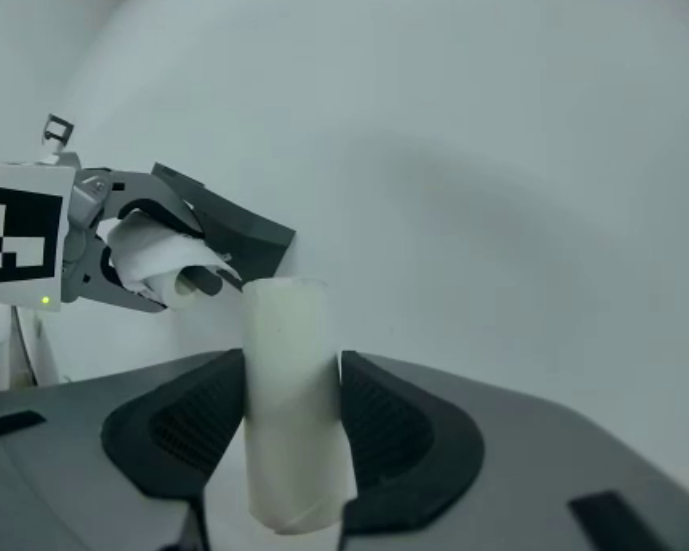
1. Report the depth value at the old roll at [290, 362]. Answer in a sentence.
The image puts the old roll at [290, 362] at a depth of 10.4 centimeters.
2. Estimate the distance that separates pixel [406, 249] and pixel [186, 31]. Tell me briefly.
Straight-line distance, pixel [406, 249] to pixel [186, 31]: 73.5 centimeters.
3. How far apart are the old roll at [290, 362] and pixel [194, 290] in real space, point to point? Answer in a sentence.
The old roll at [290, 362] and pixel [194, 290] sit about 15.0 centimeters from each other.
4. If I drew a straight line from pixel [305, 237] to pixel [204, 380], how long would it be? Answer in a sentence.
Pixel [305, 237] and pixel [204, 380] are 20.6 centimeters apart.
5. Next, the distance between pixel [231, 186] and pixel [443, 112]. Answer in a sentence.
The direct distance between pixel [231, 186] and pixel [443, 112] works out to 27.8 centimeters.
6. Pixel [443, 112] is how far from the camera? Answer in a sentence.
The depth of pixel [443, 112] is 23.2 centimeters.
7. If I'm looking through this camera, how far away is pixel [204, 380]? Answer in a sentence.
In camera coordinates, pixel [204, 380] has a depth of 7.4 centimeters.
